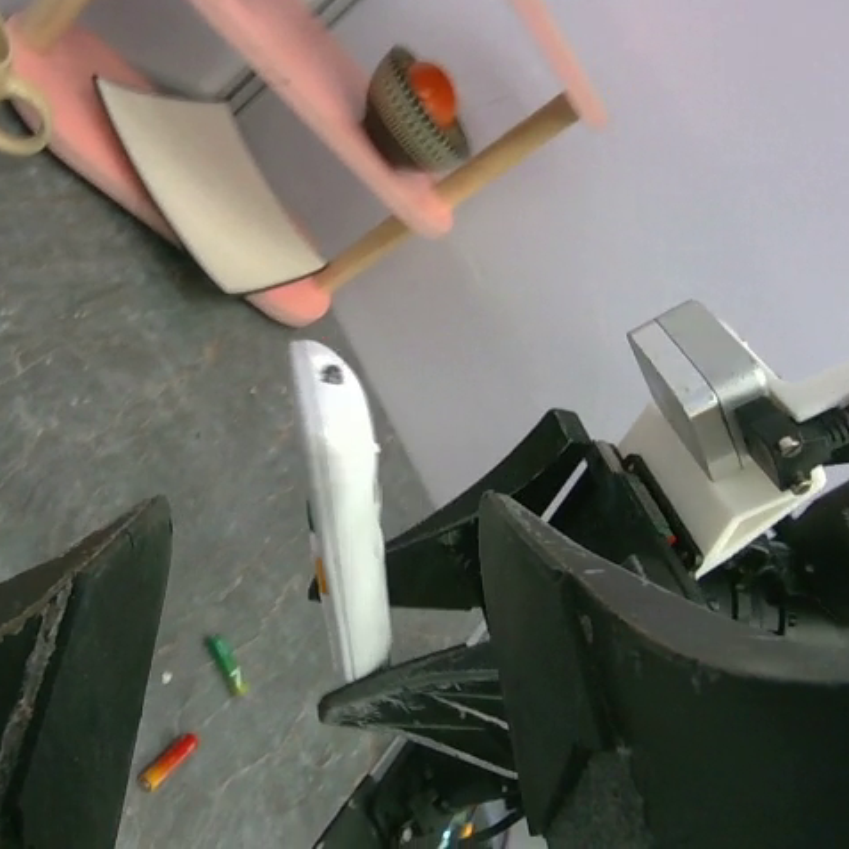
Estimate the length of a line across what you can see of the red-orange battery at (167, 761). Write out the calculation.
Real span ≈ 4.1 cm
Edges: (142, 787), (194, 735)
Span in pixels = sqrt((194 - 142)^2 + (787 - 735)^2) = 74 px
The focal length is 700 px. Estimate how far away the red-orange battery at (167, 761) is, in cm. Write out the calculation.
Depth = focal length * real span / span in pixels = 700 * 4.1 / 74 = 38.8 cm
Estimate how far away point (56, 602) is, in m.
0.090
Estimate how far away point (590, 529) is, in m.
0.247
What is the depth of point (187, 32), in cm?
76.1
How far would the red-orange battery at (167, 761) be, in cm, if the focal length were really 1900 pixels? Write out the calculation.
Depth = focal length * real span / span in pixels = 1900 * 4.1 / 74 = 105.3 cm
